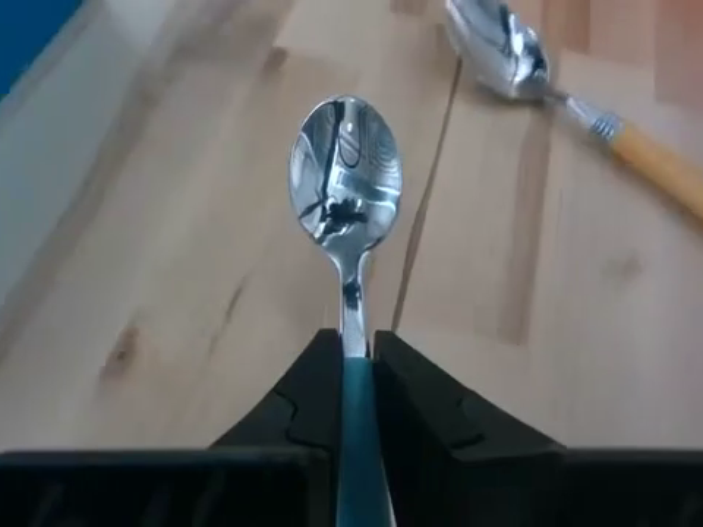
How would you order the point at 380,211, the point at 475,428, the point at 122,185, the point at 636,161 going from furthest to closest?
the point at 636,161 → the point at 122,185 → the point at 380,211 → the point at 475,428

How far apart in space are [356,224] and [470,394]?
0.169ft

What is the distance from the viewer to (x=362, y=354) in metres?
0.097

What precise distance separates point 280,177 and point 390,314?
0.069 m

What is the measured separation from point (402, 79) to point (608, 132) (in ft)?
0.292

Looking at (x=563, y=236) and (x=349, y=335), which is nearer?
(x=349, y=335)

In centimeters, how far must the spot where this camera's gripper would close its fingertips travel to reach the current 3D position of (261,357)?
5.4

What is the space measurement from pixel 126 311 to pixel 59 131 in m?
0.090

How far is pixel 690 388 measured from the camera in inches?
6.41

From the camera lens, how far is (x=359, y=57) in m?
0.221

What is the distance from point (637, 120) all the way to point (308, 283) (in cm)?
16.5

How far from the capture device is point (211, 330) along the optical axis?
0.509ft

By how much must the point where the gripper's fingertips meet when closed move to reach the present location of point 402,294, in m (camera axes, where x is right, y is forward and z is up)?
(0.016, 0.058, 0.009)

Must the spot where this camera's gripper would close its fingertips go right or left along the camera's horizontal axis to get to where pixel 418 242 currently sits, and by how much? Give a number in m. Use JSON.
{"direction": "right", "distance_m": 0.023}

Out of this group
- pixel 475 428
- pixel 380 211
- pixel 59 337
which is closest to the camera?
pixel 475 428

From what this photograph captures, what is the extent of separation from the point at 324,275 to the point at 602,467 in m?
0.136

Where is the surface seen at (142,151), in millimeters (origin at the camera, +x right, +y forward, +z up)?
(-85, 186, 45)

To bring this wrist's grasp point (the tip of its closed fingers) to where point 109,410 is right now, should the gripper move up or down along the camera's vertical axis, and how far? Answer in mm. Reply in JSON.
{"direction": "down", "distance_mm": 25}

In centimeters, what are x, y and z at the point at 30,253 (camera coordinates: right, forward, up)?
(-11.6, 16.1, 0.3)

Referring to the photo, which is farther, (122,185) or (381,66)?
(381,66)

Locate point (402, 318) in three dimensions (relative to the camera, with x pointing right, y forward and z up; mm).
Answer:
(17, 164, -19)

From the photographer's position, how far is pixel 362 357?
0.097 m

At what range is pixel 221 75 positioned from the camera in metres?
0.209

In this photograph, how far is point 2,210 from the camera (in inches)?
6.61

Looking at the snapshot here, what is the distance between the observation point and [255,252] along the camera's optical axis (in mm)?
170

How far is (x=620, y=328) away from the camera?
0.558 ft
